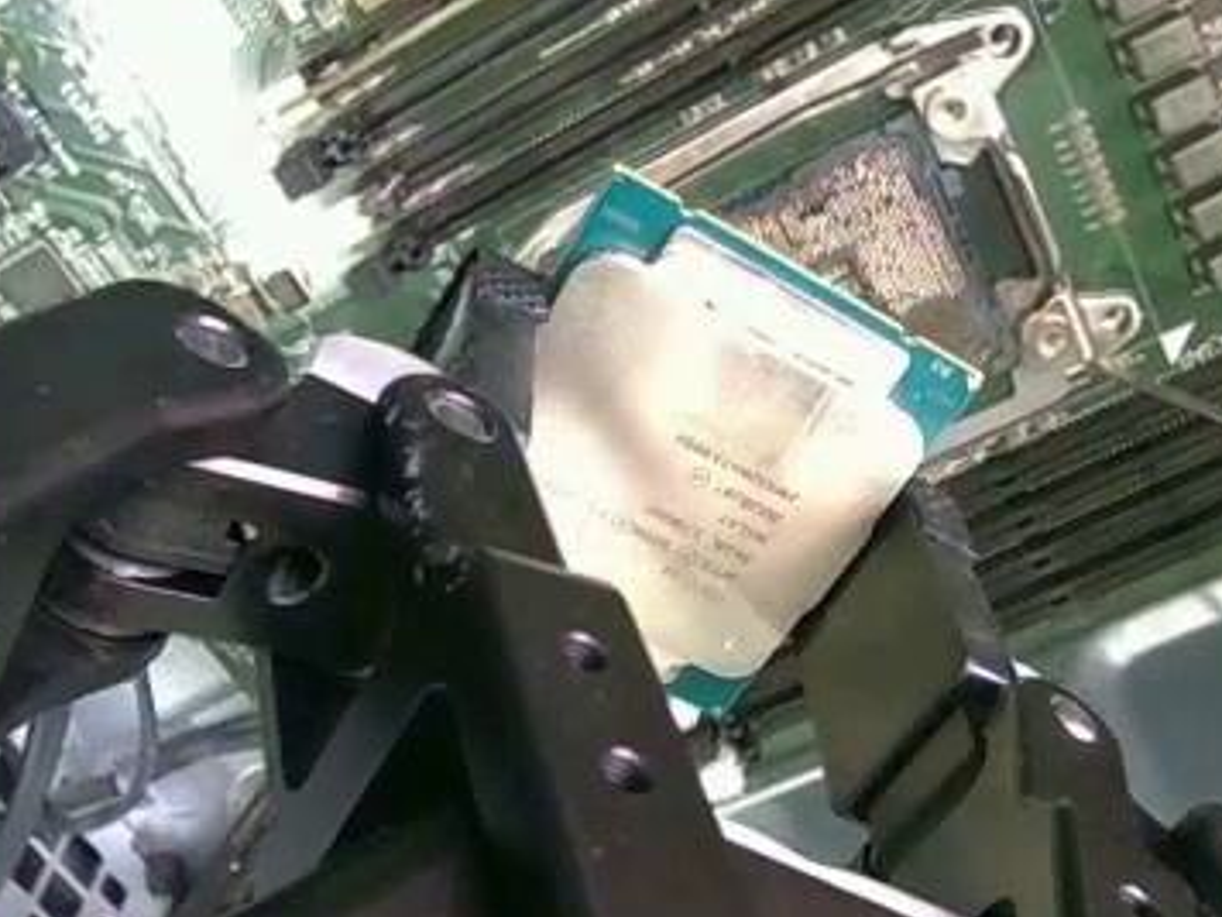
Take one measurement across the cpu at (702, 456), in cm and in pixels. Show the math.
True size ≈ 4.2 cm
Opposite edges: (536, 357), (857, 549)
Apparent size = √((857 - 536)² + (549 - 357)²) = 374 px
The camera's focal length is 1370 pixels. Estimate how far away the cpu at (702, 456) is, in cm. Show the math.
Depth = focal length × true size / apparent size = 1370 × 4.2 / 374 = 15.4 cm
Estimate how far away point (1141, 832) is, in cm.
11.8
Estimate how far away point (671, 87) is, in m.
0.226
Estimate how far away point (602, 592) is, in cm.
9.7
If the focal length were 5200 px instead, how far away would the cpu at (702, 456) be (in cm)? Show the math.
Depth = focal length × true size / apparent size = 5200 × 4.2 / 374 = 58.4 cm
